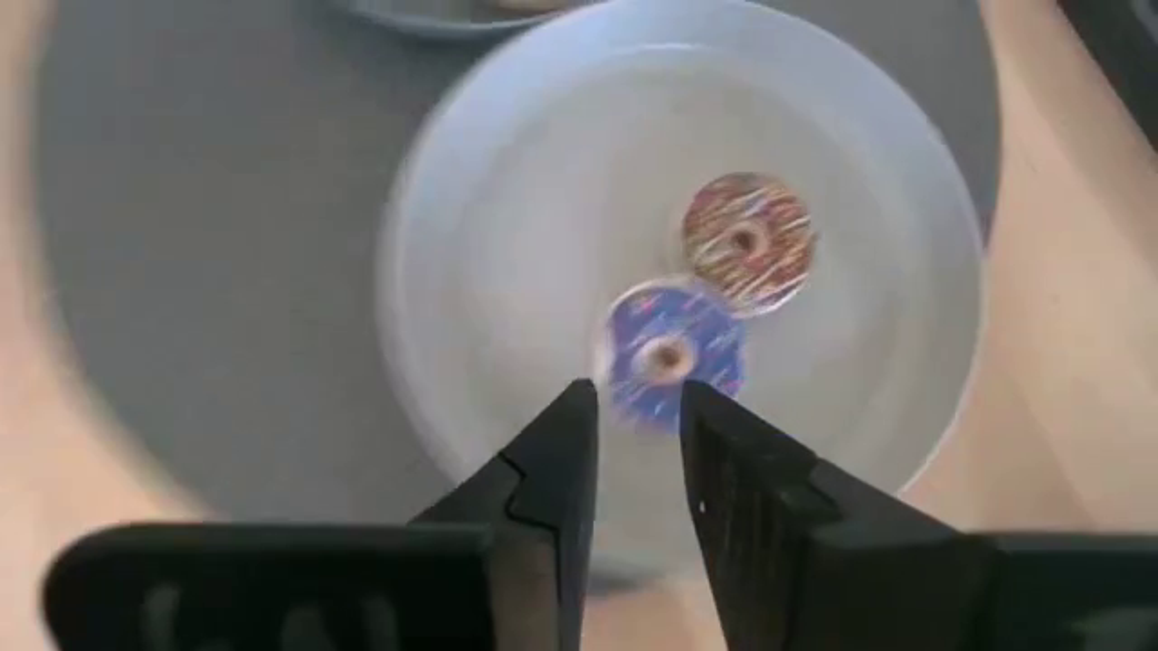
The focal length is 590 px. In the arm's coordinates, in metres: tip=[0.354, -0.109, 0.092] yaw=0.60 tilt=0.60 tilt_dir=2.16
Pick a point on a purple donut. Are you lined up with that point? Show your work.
Purple donut: at (668, 355)
Where the gripper would land if it went straight down: (608, 442)
Error right in the picture: about 0.018 m
Error up in the picture: about 0.026 m
Picture right, in the arm's axes = (cos(yaw), sin(yaw)) = (cos(0.60), sin(0.60)) = (0.825, 0.565)
Picture up, in the arm's axes = (-sin(yaw), cos(yaw)) = (-0.565, 0.825)
Move = error right * picture right + error up * picture up = 0.018 * (0.825, 0.565) + 0.026 * (-0.565, 0.825) = (0.000, 0.032) m
New position = tip + move = (0.354, -0.109) + (0.000, 0.032) = (0.354, -0.077) m
Distance to move = sqrt(0.000^2 + 0.032^2) = 0.032 m
Lined up (within 0.02 m)? 0.032 >= 0.02, so no
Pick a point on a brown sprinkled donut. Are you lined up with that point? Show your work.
Brown sprinkled donut: at (749, 235)
Where the gripper would land if it went straight down: (608, 442)
Error right in the picture: about 0.047 m
Error up in the picture: about 0.067 m
Picture right, in the arm's axes = (cos(yaw), sin(yaw)) = (cos(0.60), sin(0.60)) = (0.825, 0.565)
Picture up, in the arm's axes = (-sin(yaw), cos(yaw)) = (-0.565, 0.825)
Move = error right * picture right + error up * picture up = 0.047 * (0.825, 0.565) + 0.067 * (-0.565, 0.825) = (0.001, 0.082) m
New position = tip + move = (0.354, -0.109) + (0.001, 0.082) = (0.355, -0.027) m
Distance to move = sqrt(0.001^2 + 0.082^2) = 0.082 m
Lined up (within 0.02 m)? 0.082 >= 0.02, so no
